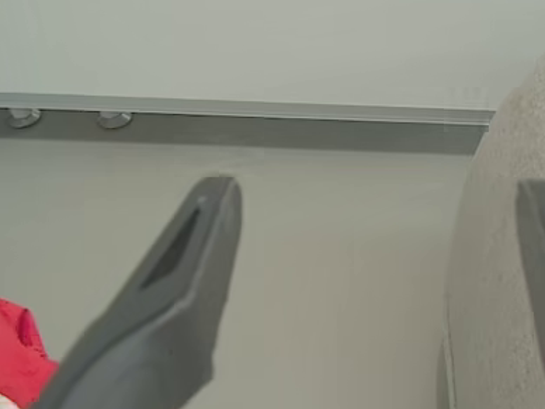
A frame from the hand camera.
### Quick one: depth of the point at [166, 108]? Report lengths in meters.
Approximately 0.772 m.

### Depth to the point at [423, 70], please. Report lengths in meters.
Approximately 0.701 m.

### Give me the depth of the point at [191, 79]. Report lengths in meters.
Approximately 0.741 m.

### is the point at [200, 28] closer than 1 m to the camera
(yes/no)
Yes.

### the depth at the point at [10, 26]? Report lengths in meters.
Approximately 0.718 m.

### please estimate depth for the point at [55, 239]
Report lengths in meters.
Approximately 0.730 m.

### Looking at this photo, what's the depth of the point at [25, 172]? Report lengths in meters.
Approximately 0.804 m.

